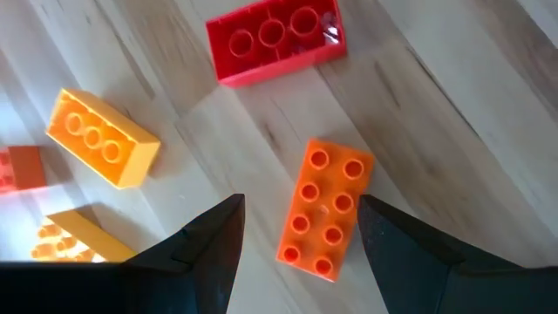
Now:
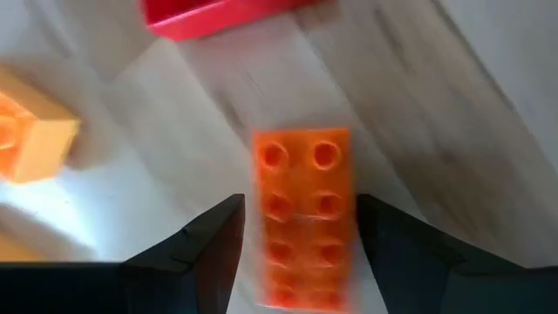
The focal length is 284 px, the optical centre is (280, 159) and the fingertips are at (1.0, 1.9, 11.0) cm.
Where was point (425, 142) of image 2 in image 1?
[413, 159]
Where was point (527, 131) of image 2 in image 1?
[489, 152]
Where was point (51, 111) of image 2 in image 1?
[144, 136]
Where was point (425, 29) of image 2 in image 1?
[410, 77]
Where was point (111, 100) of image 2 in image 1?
[183, 128]
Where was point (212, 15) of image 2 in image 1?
[261, 72]
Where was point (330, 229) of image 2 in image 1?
[344, 220]
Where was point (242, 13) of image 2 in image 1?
[281, 70]
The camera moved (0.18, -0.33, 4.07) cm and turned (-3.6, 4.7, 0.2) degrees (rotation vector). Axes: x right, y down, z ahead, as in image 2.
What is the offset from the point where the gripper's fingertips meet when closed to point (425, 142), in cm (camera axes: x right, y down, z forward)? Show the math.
Same point in image 1: (413, 159)
Lens distortion: small
Without the rotation = (413, 159) rotated by (3.6, -4.7, -0.2) degrees = (386, 141)
Parallax in x = 386 - 425 = -39 px
Pixels from centre = 386 - 280 = 106 px
Depth = (focal length * move right - pixels from centre * move ahead) / parallax = (284 * 0.18 - 106 * 4.07) / (-39) = (51.12 - 431.42) / (-39) = -380.3 / (-39) = 9.8 cm
Right of the camera = (x - centre x) * depth / focal length = (425 - 280) * 9.8 / 284 = 5.0 cm
Down from the camera = (y - centre y) * depth / focal length = (142 - 159) * 9.8 / 284 = -0.6 cm
From the fingertips = (right, down, depth) - fingertips = (5.0, -0.6, 9.8) - (1.0, 1.9, 11.0) = (4.0, -2.5, -1.2) cm
Would closing now pinch that exact spot? no
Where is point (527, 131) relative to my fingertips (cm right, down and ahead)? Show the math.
Same point in image 1: (489, 152)
Lens distortion: small
Without the rotation = (489, 152) rotated by (3.6, -4.7, -0.2) degrees = (456, 134)
Parallax in x = 456 - 527 = -71 px
Pixels from centre = 456 - 280 = 176 px
Depth = (focal length * move right - pixels from centre * move ahead) / parallax = (284 * 0.18 - 176 * 4.07) / (-71) = (51.12 - 716.32) / (-71) = -665.2 / (-71) = 9.4 cm
Right of the camera: about 8.3 cm
Down from the camera: about -1.0 cm
From the fingertips = (right, down, depth) - fingertips = (8.3, -1.0, 9.4) - (1.0, 1.9, 11.0) = (7.3, -2.9, -1.6) cm
Would closing now pinch that exact spot? no
